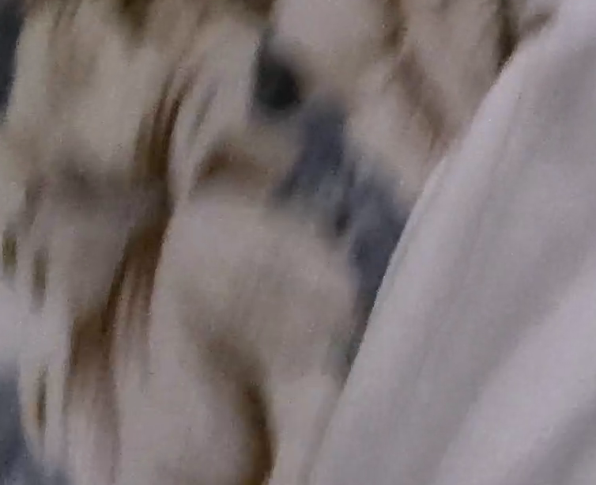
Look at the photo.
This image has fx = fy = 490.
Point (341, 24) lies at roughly 19.2 cm from the camera.
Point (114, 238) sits 15.0 cm from the camera.
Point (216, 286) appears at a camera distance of 15.7 cm.
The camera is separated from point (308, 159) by 17.5 cm.
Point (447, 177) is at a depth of 19.3 cm.
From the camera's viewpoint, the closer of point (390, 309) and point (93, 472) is point (93, 472).
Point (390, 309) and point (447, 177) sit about 6.2 cm from each other.
